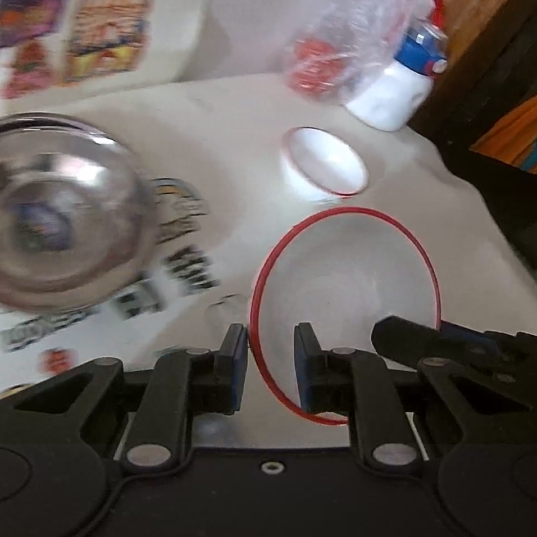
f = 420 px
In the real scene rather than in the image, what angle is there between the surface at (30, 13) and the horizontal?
88°

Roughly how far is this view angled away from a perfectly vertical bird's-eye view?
40°

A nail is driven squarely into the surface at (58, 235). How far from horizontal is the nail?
87°

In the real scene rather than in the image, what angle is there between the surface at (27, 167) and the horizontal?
27°

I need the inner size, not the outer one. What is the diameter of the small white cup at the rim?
0.081 meters

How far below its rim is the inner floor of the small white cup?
0.026 meters

